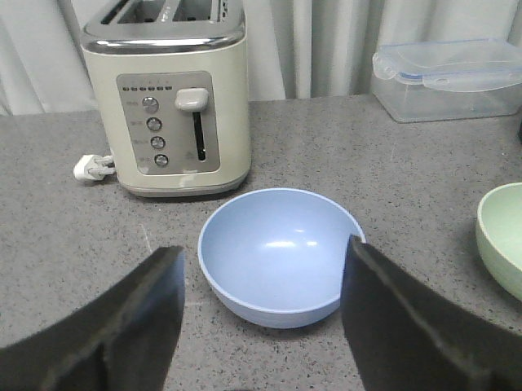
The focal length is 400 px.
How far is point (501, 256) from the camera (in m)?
0.30
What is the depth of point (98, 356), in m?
0.07
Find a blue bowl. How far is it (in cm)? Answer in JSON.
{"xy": [272, 244], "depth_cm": 37.6}
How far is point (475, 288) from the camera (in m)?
0.35
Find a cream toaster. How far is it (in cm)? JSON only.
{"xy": [165, 60], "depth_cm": 34.2}
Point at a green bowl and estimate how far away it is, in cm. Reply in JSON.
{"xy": [499, 213], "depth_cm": 36.9}
